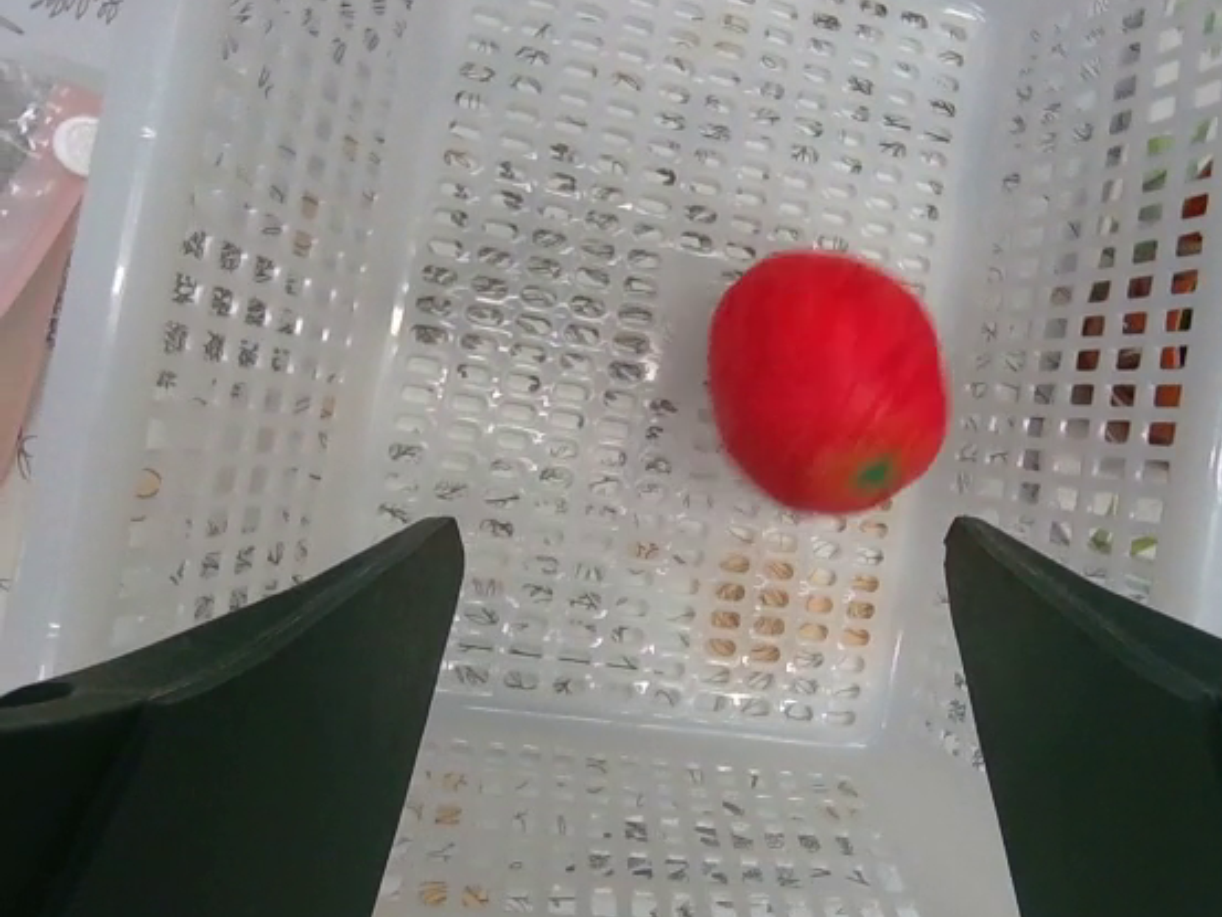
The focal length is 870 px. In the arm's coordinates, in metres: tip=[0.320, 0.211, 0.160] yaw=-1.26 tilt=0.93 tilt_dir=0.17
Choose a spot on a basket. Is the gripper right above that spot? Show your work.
Basket: pixel (288, 330)
Going straight down, the gripper lands at: (625, 501)
Error right in the image ≈ -0.095 m
Error up in the image ≈ 0.048 m
Image right, in the arm's axes = (cos(yaw), sin(yaw)) = (cos(-1.26), sin(-1.26)) = (0.306, -0.952)
Image up, in the arm's axes = (-sin(yaw), cos(yaw)) = (0.952, 0.306)
Move = error right × image right + error up × image up = -0.095 × (0.306, -0.952) + 0.048 × (0.952, 0.306) = (0.017, 0.105) m
Target = tip + move = (0.320, 0.211) + (0.017, 0.105) = (0.337, 0.316) m
Length of the move = √(0.017² + 0.105²) = 0.106 m
Lined up (within 0.02 m)? 0.106 ≥ 0.02, so no
